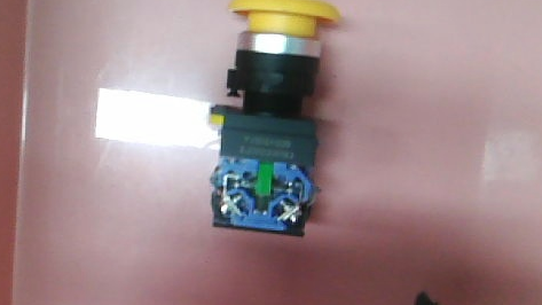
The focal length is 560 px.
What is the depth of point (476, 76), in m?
0.217
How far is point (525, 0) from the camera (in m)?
0.213
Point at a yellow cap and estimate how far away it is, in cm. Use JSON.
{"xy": [285, 15], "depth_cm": 18.2}
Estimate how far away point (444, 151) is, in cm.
22.0
